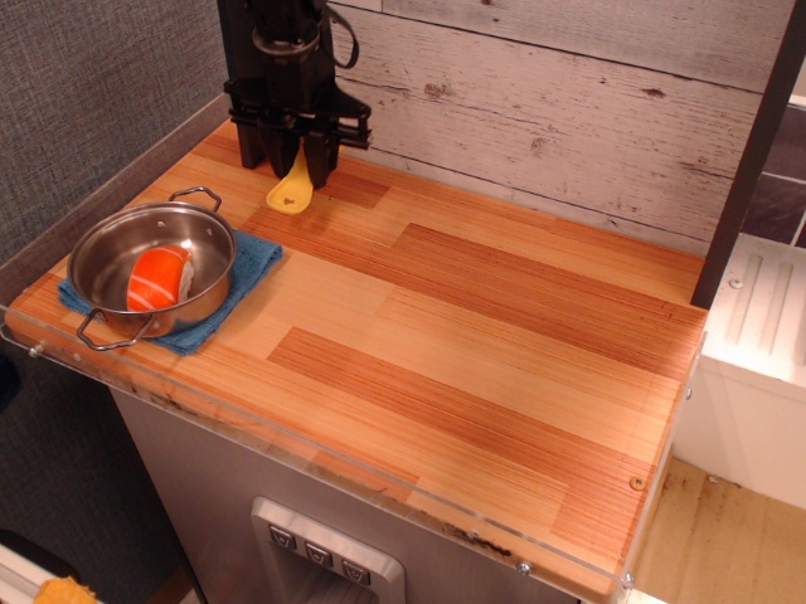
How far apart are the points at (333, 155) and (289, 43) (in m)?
0.10
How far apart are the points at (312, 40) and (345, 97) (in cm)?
4.8
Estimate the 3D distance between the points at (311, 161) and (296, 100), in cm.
4.7
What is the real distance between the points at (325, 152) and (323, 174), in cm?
2.1
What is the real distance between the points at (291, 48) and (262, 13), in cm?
2.6
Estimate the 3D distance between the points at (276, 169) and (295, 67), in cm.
9.0
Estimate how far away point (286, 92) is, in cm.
48.9
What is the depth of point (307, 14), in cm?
45.6
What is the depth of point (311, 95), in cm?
49.2
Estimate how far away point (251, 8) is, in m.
0.46
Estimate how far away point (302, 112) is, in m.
0.50
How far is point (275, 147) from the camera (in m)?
0.53
